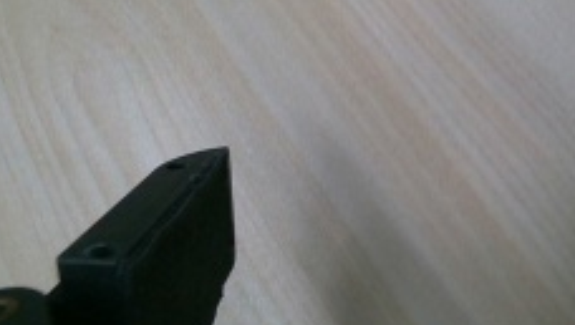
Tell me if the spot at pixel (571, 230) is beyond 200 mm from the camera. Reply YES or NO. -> NO
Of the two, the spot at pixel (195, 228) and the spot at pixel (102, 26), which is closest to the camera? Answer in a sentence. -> Comparing the spot at pixel (195, 228) and the spot at pixel (102, 26), the smaller distance from the camera belongs to the spot at pixel (195, 228).
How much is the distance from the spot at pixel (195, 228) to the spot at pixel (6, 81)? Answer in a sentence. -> A straight line from the spot at pixel (195, 228) to the spot at pixel (6, 81) would be 109 mm long.
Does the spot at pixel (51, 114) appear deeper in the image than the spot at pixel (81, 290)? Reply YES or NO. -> YES
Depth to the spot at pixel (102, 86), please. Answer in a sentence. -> The spot at pixel (102, 86) sits 155 mm from the camera.
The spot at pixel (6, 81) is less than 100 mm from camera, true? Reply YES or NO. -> NO
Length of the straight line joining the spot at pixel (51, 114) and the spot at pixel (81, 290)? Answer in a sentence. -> Going straight from the spot at pixel (51, 114) to the spot at pixel (81, 290) covers 102 mm.
